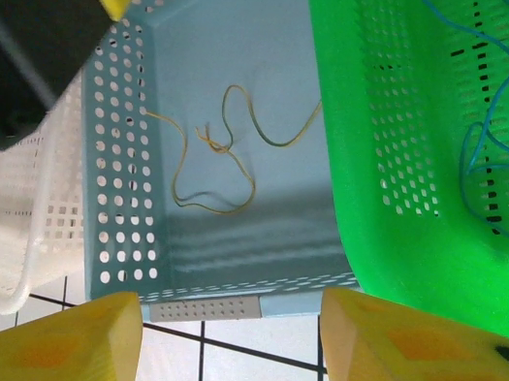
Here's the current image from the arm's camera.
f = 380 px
[request] Moving the gripper left: does that take it toward the green basket seen at (407, 79)?
[reply] No.
[request] To end up at the green basket seen at (407, 79), does the light blue basket seen at (215, 19) have to move farther from the camera or closer to it?
[reply] Closer.
[request] Relative to the green basket seen at (407, 79), tell me if the light blue basket seen at (215, 19) is right or left in the image.
[reply] Left.
